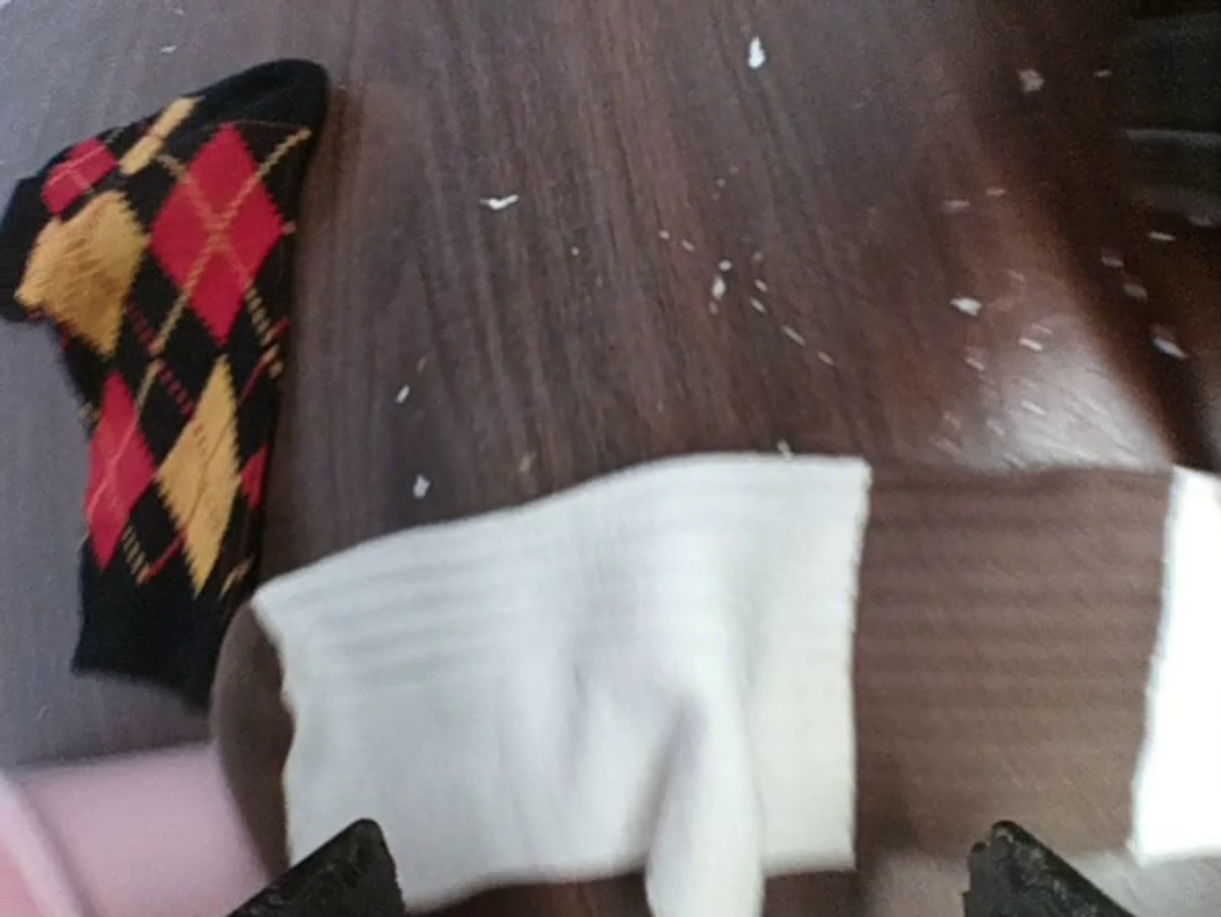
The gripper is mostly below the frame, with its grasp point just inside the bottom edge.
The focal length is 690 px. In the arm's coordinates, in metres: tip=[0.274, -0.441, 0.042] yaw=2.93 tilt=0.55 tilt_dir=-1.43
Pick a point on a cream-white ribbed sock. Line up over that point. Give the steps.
Cream-white ribbed sock: at (582, 683)
Going straight down, the gripper lands at: (716, 807)
Error right in the picture ≈ -0.026 m
Error up in the picture ≈ 0.023 m
Picture right, in the arm's axes = (cos(yaw), sin(yaw)) = (cos(2.93), sin(2.93)) = (-0.978, 0.210)
Picture up, in the arm's axes = (-sin(yaw), cos(yaw)) = (-0.210, -0.978)
Move = error right × picture right + error up × picture up = -0.026 × (-0.978, 0.210) + 0.023 × (-0.210, -0.978) = (0.021, -0.028) m
Goal = tip + move = (0.274, -0.441) + (0.021, -0.028) = (0.295, -0.469) m
Distance to move = √(0.021² + (-0.028)²) = 0.035 m
Already lined up (within 0.02 m)? 0.035 ≥ 0.02, so no
